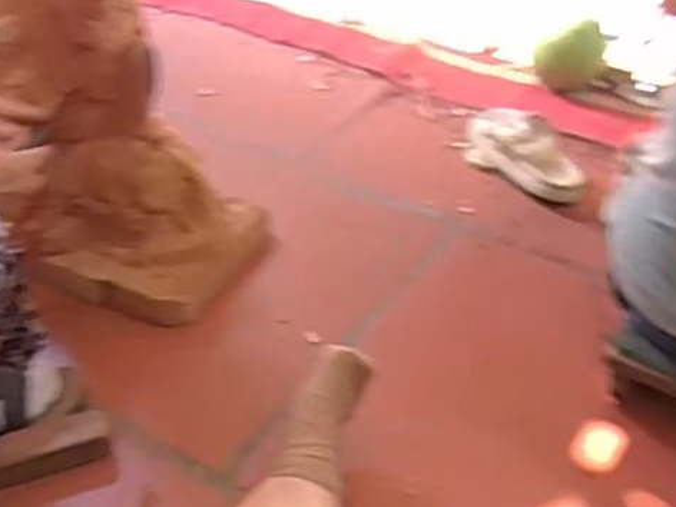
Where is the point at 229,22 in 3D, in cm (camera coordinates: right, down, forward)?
(-20.2, -43.2, 166.7)

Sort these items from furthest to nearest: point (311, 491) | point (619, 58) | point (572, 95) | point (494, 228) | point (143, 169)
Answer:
point (619, 58), point (572, 95), point (494, 228), point (143, 169), point (311, 491)

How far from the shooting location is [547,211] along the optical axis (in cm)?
122.2

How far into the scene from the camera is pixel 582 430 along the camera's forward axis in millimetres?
916

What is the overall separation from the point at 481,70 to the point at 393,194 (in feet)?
1.214

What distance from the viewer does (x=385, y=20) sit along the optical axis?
1758mm

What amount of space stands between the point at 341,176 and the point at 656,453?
0.584 metres

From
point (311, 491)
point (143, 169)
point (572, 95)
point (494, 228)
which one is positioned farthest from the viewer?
point (572, 95)

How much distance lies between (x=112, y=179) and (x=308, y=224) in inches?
10.75

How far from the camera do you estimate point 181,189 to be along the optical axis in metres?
1.043

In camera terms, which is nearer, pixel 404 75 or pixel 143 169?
pixel 143 169

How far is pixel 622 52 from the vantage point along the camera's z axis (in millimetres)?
1648

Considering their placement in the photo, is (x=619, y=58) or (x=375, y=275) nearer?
(x=375, y=275)

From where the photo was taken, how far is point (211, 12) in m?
1.693

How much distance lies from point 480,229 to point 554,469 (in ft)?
1.282

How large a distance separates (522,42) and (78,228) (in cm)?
92.1

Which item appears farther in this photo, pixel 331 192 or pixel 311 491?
pixel 331 192

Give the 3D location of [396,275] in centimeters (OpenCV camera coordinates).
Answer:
(7.0, 2.7, 108.3)

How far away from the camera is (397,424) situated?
871 mm

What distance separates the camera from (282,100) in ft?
4.754

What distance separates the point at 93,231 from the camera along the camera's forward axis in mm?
1070

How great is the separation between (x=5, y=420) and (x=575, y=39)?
3.415 ft

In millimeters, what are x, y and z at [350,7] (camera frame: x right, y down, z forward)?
(24, -493, 1794)
